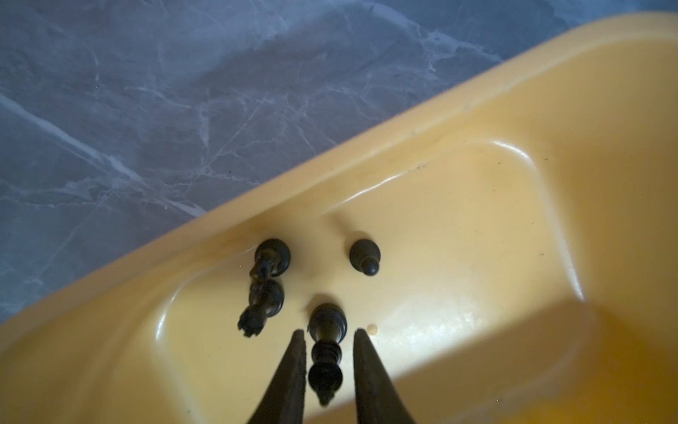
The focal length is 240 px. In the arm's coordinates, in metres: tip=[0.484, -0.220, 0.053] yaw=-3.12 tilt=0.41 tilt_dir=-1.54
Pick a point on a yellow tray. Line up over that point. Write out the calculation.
Yellow tray: at (509, 192)
Where the gripper would land: (329, 311)
Error right in the picture ~ 0.091 m
Error up in the picture ~ 0.056 m
Picture right, in the arm's axes = (cos(yaw), sin(yaw)) = (cos(-3.12), sin(-3.12)) = (-1.000, -0.022)
Picture up, in the arm's axes = (-sin(yaw), cos(yaw)) = (0.022, -1.000)
Move = error right * picture right + error up * picture up = 0.091 * (-1.000, -0.022) + 0.056 * (0.022, -1.000) = (-0.090, -0.058) m
Goal = tip + move = (0.484, -0.220) + (-0.090, -0.058) = (0.394, -0.278) m
Distance to move = sqrt((-0.090)**2 + (-0.058)**2) = 0.107 m
Already lined up (within 0.02 m)? 0.107 >= 0.02, so no
